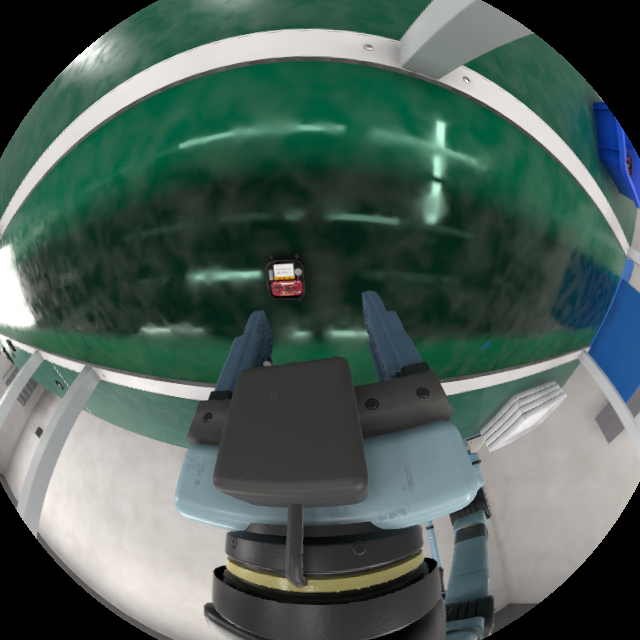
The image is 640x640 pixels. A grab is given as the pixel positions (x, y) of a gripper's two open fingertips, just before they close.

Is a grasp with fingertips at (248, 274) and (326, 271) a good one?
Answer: Yes

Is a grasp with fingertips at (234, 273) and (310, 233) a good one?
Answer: No

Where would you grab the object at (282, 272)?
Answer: [[257, 277], [316, 276]]

